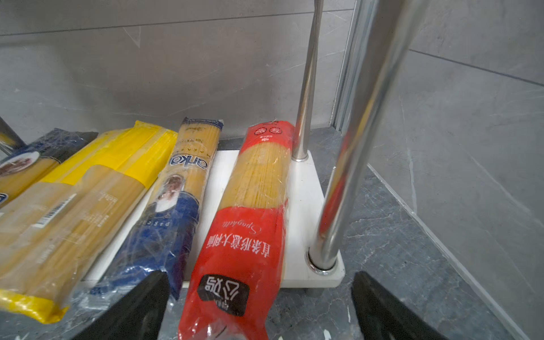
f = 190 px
How far does the arm still need to advance before the fingertips are even with the red-ended bag at (x=237, y=273)? Give it in millimeters. 33
Estimate the left/right move needed to align the gripper with the red-ended bag at (x=237, y=273). Give it in millimeters. Count left as positive. 16
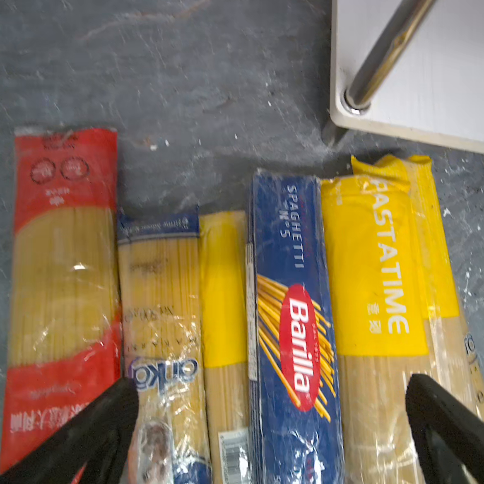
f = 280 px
How far does the arm still need to advance before the fingertips are even with the Barilla box at (x=294, y=402)? Give it in millimeters. 67
Estimate the left/right move needed to align the gripper with the Barilla box at (x=294, y=402). Give it in millimeters. Positive means left. -16
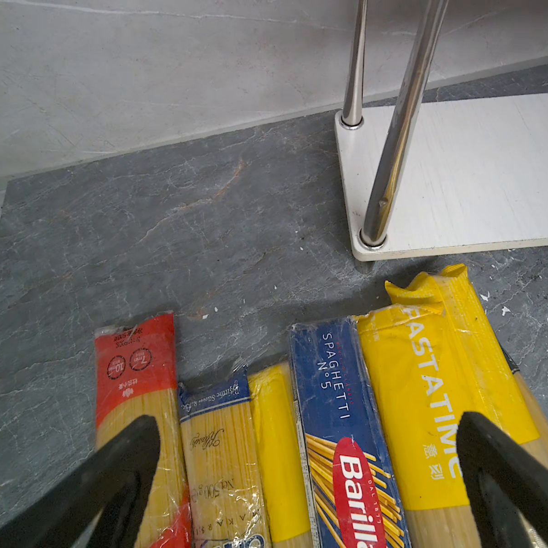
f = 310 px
How far does the arm still need to advance before the fingertips are even with the Barilla box at (x=353, y=495)? Give it in millimeters. 68
Estimate the left/right move needed to align the gripper with the Barilla box at (x=353, y=495). Give it in millimeters. Positive means left. -34
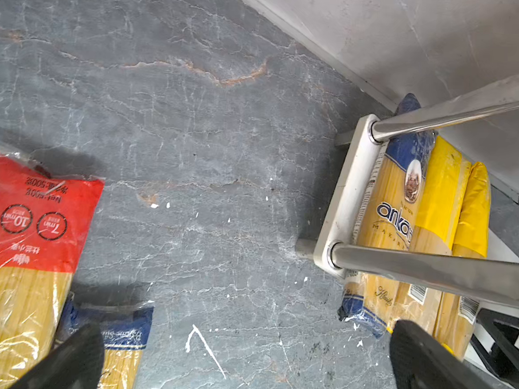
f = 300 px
How far does the arm still need to advance before the fingertips are even with the red pasta bag at (x=14, y=265)? Give it in millimeters. 113
Estimate the left/right move needed to align the gripper with the red pasta bag at (x=14, y=265). Give it in millimeters. Use signs: + is left. 175
